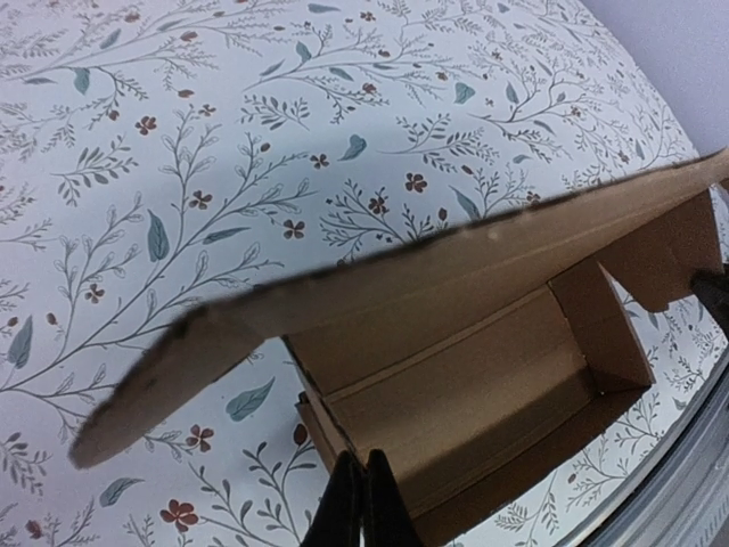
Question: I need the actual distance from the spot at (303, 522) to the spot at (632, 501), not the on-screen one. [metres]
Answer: 0.264 metres

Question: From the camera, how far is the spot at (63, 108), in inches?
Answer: It's about 8.8 inches away.

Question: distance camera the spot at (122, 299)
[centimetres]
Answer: That's 19.4 centimetres.

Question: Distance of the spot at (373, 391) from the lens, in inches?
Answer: It's 8.0 inches away.

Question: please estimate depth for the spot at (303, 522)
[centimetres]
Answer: About 17.6 centimetres from the camera.

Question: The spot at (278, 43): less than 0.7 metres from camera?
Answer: yes

